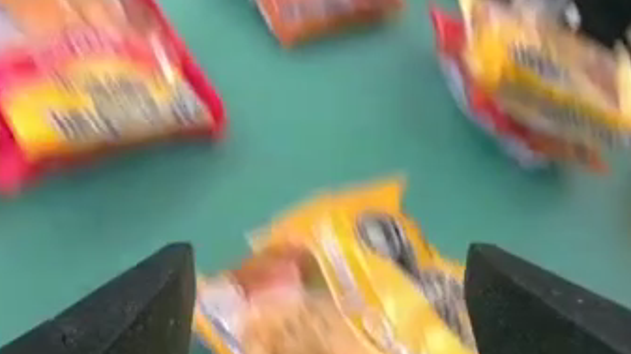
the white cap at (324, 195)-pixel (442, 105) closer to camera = not in this picture
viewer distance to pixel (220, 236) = 30.9 centimeters
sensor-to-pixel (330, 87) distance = 42.9 centimeters
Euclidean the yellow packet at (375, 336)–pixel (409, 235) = 5.9 centimeters
